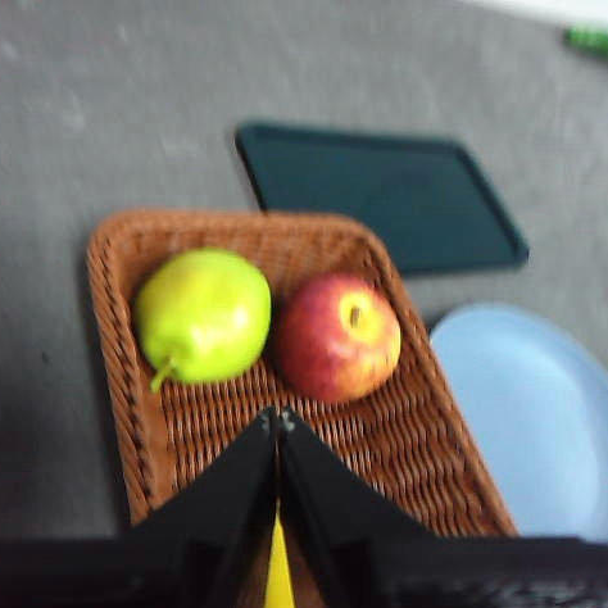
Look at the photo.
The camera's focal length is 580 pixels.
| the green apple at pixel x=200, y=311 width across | 74mm |
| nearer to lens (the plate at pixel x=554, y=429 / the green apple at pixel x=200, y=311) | the green apple |
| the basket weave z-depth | 358mm |
